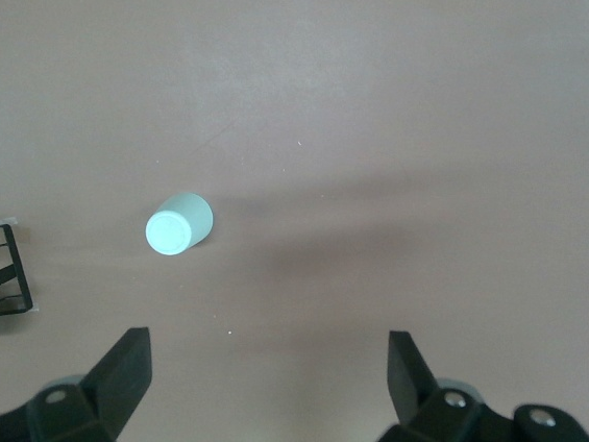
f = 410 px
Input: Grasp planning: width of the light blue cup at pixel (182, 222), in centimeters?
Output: around 6.7 centimetres
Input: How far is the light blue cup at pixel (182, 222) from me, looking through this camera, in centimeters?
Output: around 48.9 centimetres
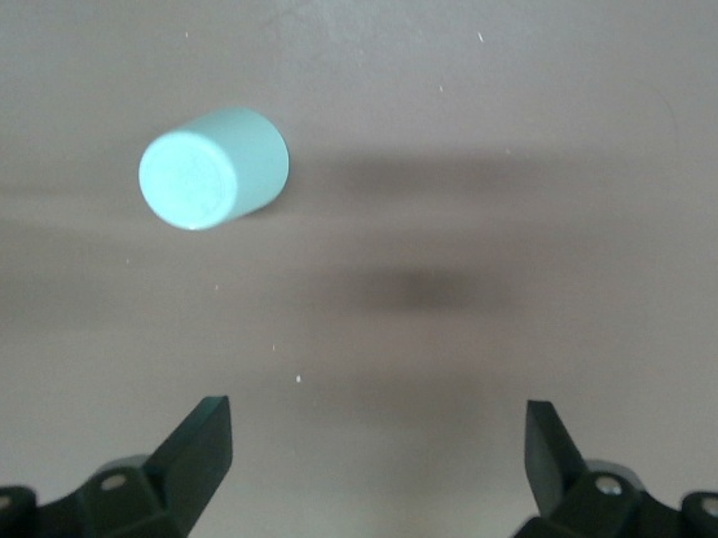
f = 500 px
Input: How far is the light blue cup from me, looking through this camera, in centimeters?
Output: around 27.7 centimetres
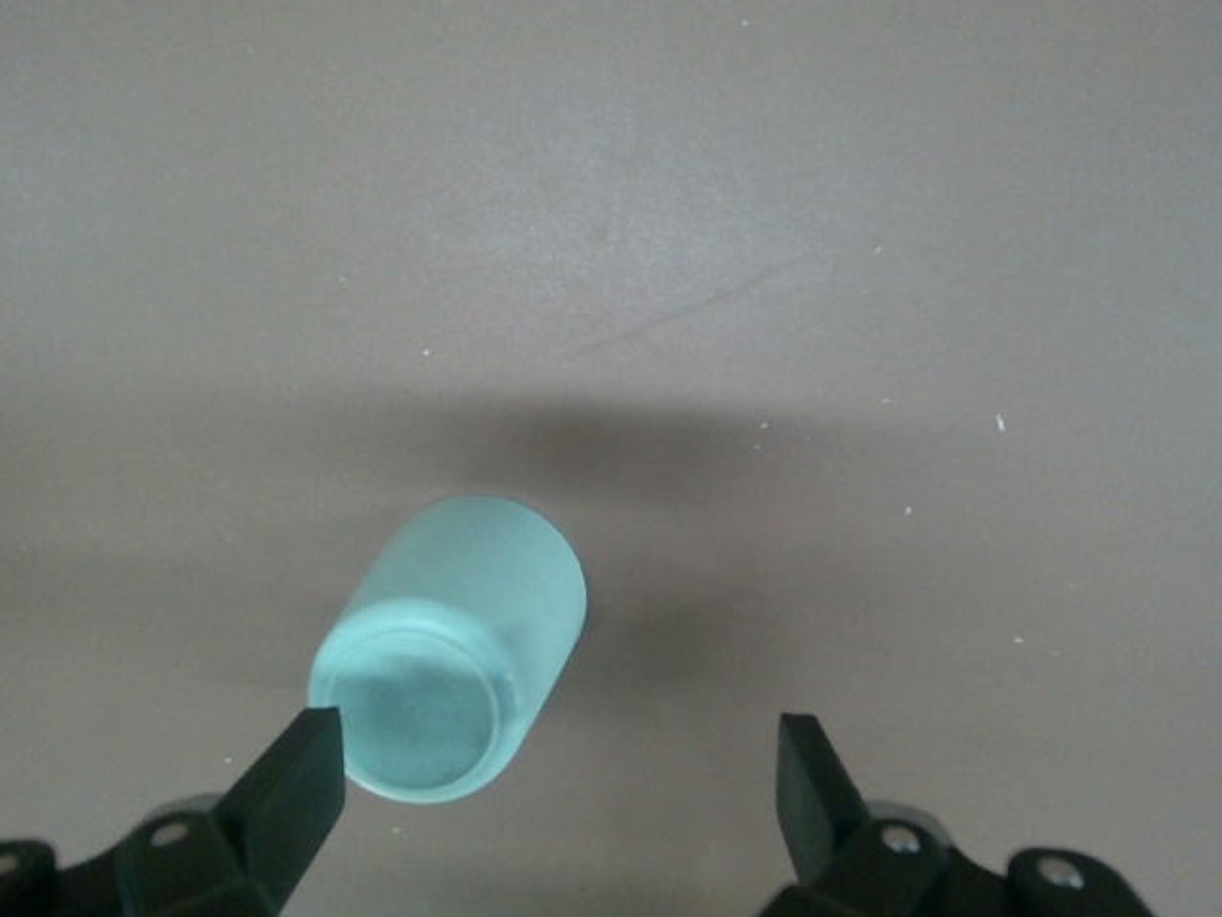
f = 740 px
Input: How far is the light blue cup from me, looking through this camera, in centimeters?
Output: around 18.2 centimetres
